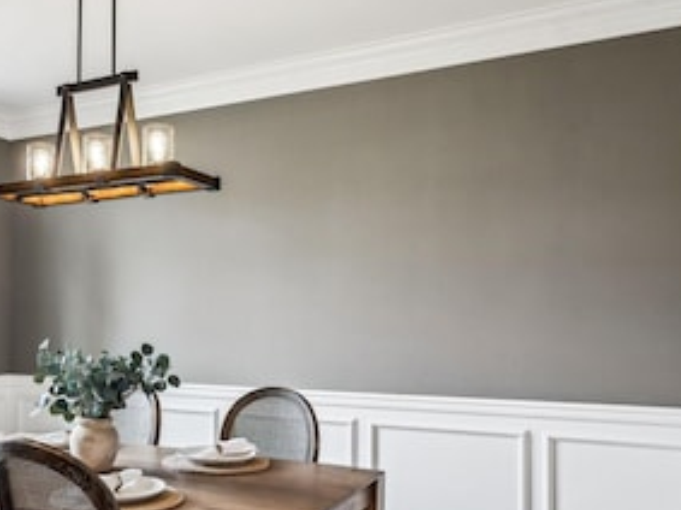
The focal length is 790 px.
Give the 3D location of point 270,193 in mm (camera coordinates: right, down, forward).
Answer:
(-398, -335, 4418)

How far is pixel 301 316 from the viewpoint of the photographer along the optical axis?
14.1ft

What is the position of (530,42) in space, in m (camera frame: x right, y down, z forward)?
(0.84, -0.97, 4.00)

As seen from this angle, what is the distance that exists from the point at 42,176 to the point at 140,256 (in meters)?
2.05

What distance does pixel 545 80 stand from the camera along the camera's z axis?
13.1ft

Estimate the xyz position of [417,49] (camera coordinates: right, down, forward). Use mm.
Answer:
(346, -999, 4150)

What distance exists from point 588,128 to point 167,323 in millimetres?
2396

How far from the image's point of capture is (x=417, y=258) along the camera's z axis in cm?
413

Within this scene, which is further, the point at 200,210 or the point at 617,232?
the point at 200,210

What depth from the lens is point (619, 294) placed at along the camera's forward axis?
3826mm

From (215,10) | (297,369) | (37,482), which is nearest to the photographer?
(37,482)

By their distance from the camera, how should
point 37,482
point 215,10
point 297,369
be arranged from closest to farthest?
point 37,482 < point 215,10 < point 297,369

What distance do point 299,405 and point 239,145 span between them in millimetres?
1839

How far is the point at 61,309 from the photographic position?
485 centimetres

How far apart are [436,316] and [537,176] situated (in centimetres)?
79

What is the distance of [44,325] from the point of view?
4.89 m

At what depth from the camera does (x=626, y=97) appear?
3871 millimetres

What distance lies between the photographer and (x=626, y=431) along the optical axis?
3.73m

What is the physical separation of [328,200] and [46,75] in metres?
1.73

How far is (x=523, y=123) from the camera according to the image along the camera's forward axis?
4.02 metres

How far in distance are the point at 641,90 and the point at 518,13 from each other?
629mm

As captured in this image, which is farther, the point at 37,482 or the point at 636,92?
the point at 636,92
